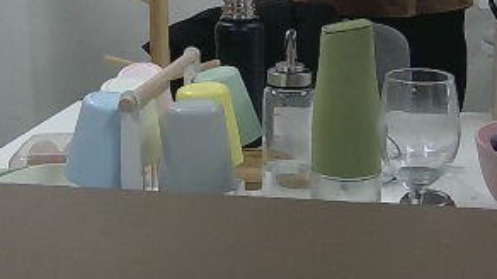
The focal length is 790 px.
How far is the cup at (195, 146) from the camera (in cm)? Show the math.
Real span ≈ 6.3 cm
Endpoints: (162, 146), (228, 146)
Apparent span = 228 - 162 = 66 px
Distance from the camera = focal length × real span / apparent span = 790 × 6.3 / 66 = 75.4 cm
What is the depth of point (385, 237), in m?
0.594
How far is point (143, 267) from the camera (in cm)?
54.8
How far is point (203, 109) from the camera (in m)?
0.749
